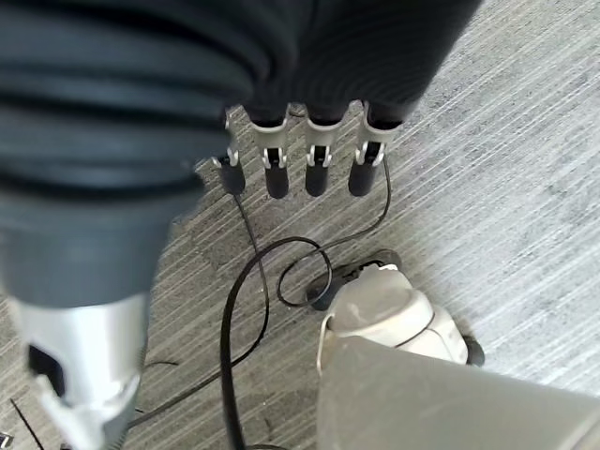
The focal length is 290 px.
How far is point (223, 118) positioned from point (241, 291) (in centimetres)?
53.4

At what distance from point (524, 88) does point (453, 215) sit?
250 millimetres

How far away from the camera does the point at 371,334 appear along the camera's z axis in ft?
0.936

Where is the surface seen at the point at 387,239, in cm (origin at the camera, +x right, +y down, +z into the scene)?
(19.1, 0.0, 55.3)

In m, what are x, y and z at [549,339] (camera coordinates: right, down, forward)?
(0.494, 0.188, 0.551)

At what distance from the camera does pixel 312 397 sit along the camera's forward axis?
57.8 centimetres

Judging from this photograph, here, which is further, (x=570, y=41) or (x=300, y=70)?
(x=570, y=41)

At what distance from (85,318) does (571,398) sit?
0.168 m

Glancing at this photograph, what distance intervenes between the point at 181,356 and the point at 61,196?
0.619 metres

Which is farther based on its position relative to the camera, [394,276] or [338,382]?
[394,276]

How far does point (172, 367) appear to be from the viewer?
59.6 centimetres

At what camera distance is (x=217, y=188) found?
1.859 ft

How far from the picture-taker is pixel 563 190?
0.529 metres

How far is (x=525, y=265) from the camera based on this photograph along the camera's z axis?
0.544 metres

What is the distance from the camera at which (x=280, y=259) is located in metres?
0.569

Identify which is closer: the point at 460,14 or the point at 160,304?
the point at 460,14

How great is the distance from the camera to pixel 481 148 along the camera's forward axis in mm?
531
